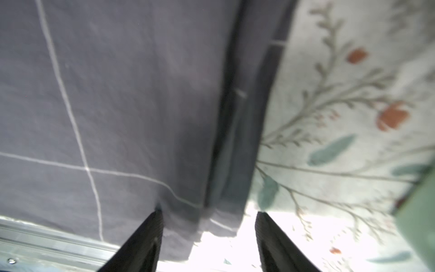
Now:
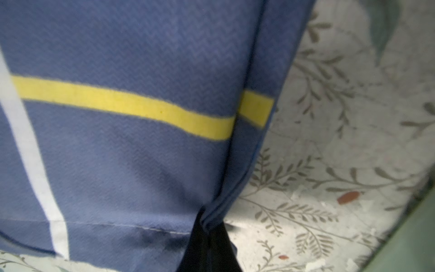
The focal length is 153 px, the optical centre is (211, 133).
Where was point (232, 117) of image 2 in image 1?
moved
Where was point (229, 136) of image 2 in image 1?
moved
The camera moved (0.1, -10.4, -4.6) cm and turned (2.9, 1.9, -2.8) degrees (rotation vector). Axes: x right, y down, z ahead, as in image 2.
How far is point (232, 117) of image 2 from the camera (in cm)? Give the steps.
Same point in image 1: it moved, so can't triangulate
Depth by eye ~ 6.7 cm
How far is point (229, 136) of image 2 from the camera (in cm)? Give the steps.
Same point in image 1: it moved, so can't triangulate
Depth by eye ~ 7.2 cm
